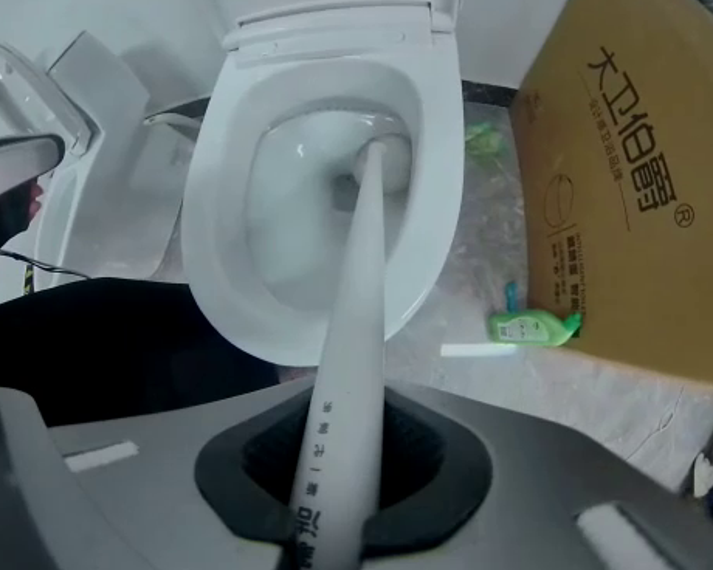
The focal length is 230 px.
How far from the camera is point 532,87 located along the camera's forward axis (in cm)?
46.5

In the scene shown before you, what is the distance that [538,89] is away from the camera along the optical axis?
0.44m

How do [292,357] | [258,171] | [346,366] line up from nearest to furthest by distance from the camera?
[346,366], [292,357], [258,171]

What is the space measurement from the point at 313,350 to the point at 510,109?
0.99 metres

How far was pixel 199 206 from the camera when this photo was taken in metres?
0.26

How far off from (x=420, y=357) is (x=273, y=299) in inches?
19.51

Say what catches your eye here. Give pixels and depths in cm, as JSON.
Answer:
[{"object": "toilet brush", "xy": [347, 319], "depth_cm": 9.8}]

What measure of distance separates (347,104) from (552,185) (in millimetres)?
551

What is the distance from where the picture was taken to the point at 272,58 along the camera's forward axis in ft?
0.81

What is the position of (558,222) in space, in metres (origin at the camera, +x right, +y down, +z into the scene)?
(0.507, -0.143, 0.469)

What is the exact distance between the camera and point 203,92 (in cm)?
63.9

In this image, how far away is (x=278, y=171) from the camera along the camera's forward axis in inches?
15.66

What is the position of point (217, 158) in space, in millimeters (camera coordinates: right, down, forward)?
(-188, -167, 259)

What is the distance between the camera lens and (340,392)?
7.7cm

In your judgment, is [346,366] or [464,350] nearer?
[346,366]

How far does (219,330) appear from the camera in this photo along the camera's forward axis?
24.3 cm

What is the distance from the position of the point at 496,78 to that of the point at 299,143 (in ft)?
2.31
